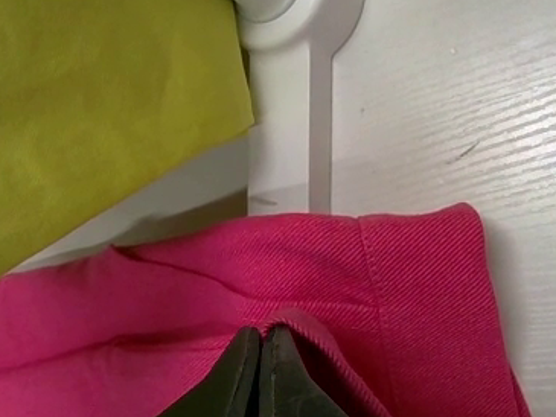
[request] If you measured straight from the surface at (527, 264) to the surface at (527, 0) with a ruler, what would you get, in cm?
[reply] around 9.6 centimeters
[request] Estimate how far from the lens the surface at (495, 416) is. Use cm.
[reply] around 19.7 centimeters
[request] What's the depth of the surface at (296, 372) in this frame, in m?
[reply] around 0.107 meters
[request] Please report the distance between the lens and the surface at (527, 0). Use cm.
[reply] around 22.3 centimeters
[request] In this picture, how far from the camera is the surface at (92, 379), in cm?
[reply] around 29.1 centimeters
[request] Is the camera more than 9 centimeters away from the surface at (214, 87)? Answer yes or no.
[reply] yes
